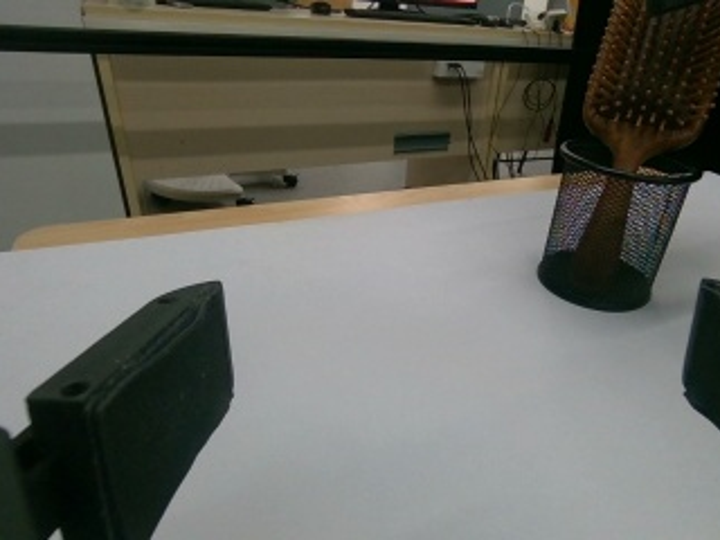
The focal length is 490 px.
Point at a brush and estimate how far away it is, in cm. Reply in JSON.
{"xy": [662, 52], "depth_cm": 32.7}
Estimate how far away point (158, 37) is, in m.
0.917
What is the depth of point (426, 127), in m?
1.623
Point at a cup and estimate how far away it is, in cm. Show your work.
Location: (615, 212)
Endpoints: (554, 215), (666, 241)
Span in the image = sqrt((666 - 554)^2 + (241 - 215)^2) = 115 px
Real span ≈ 7.3 cm
Depth = focal length * real span / span in the image = 490 * 7.3 / 115 = 31.1 cm
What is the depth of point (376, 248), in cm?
39.7
